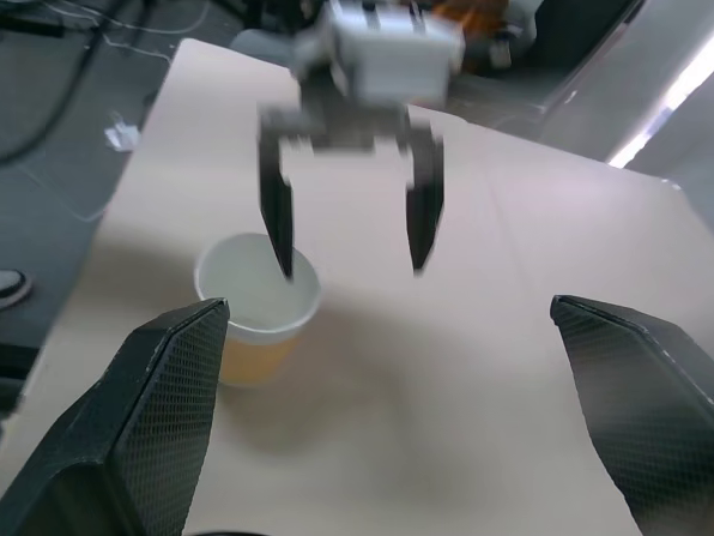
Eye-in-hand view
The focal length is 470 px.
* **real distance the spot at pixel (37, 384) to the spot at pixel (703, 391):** 31.9 centimeters
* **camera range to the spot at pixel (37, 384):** 27.3 centimeters
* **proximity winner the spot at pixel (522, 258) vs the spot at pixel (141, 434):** the spot at pixel (141, 434)
